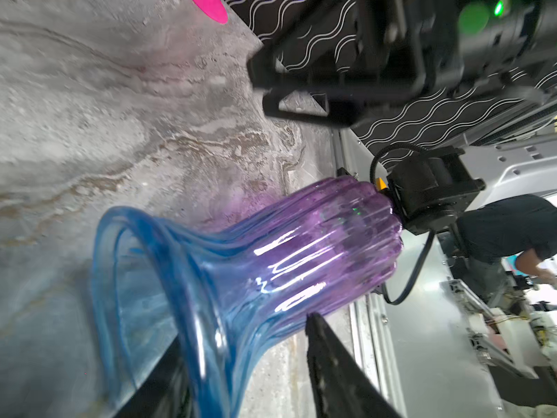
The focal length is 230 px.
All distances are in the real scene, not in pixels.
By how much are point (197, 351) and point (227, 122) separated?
23.4cm

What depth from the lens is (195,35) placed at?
10.84 inches

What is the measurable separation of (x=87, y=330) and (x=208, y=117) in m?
0.195

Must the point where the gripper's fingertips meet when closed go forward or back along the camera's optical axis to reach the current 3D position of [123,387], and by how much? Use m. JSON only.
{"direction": "forward", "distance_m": 0.023}

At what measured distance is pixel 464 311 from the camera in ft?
2.290

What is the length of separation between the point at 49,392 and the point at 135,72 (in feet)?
0.695

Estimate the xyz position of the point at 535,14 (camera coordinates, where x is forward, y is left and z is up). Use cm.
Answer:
(13.4, -14.0, 10.0)

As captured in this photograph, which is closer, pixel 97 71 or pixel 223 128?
pixel 97 71

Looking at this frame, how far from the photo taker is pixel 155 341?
0.135m

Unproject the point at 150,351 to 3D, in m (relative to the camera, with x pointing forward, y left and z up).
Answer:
(0.132, 0.073, -0.076)

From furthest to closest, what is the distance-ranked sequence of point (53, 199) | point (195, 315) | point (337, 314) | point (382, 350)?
point (382, 350) > point (337, 314) > point (53, 199) > point (195, 315)

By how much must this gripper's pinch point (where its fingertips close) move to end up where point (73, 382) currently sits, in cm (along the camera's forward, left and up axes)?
(1.0, 8.8, -3.1)

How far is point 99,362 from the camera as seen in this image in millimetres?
116

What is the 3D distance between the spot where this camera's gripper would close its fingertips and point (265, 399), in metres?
0.116

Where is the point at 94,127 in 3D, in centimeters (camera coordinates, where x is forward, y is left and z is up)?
(15.1, 13.0, 5.3)

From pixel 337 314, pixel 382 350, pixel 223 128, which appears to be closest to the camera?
pixel 223 128

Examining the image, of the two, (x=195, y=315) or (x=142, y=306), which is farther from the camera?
(x=142, y=306)

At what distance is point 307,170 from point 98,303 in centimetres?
29.1

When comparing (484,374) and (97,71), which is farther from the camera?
(484,374)

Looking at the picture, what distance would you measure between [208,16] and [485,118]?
0.631 m

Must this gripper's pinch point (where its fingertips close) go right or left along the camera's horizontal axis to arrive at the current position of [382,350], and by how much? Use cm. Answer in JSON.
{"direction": "right", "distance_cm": 13.7}

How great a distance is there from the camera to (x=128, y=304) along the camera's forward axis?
0.432 feet

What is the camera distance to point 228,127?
0.258 meters

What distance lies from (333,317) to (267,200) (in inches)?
5.54

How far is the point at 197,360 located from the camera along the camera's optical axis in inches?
2.71

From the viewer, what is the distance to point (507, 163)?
0.287 m

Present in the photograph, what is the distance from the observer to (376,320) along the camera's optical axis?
1.091 feet
